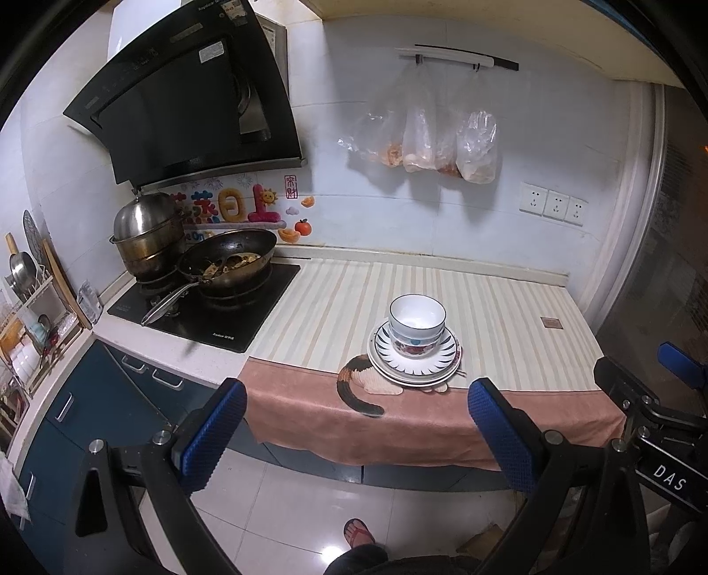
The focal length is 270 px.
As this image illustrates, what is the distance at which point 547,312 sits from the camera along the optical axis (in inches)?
27.21

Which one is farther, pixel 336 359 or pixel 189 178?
pixel 189 178

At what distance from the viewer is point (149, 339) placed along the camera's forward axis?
621mm

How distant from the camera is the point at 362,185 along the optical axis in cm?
76.4

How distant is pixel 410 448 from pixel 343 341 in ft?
0.951

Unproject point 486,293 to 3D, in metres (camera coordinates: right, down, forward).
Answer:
(0.394, -0.021, 0.771)

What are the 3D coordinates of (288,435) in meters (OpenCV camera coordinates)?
(-0.161, 0.315, 0.566)

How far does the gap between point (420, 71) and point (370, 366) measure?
0.740 meters

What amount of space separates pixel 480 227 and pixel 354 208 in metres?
0.402

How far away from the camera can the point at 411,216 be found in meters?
0.800

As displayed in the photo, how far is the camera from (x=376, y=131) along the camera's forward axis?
58.7 cm

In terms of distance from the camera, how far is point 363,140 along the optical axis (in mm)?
611

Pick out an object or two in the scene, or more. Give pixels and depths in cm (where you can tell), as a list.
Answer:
- flower-patterned bowl (414, 348): 50.9 cm
- dish rack (31, 319)
- steel pot (148, 239): 68.6 cm
- striped counter mat (509, 327): 65.1 cm

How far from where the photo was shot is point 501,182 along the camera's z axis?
664 millimetres

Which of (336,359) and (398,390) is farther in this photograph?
(336,359)

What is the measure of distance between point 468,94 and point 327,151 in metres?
0.437

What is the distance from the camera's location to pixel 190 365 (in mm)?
563

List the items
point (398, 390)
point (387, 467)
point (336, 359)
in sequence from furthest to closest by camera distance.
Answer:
point (387, 467)
point (336, 359)
point (398, 390)
